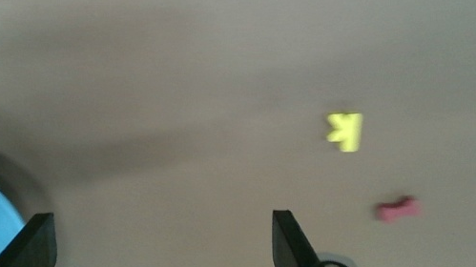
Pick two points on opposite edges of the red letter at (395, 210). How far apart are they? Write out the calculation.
True span ≈ 3.8 cm
Opposite edges: (377, 215), (420, 204)
Span in pixels = √((420 − 377)² + (215 − 204)²) = 44 px
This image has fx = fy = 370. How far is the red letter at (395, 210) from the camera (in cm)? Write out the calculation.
Distance = focal length × true span ÷ span in pixels = 370 × 3.8 ÷ 44 = 32.0 cm
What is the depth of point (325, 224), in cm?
32.6
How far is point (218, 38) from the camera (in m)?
0.276
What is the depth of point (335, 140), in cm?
29.8
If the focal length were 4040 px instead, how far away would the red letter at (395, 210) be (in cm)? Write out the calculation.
Distance = focal length × true span ÷ span in pixels = 4040 × 3.8 ÷ 44 = 348.9 cm
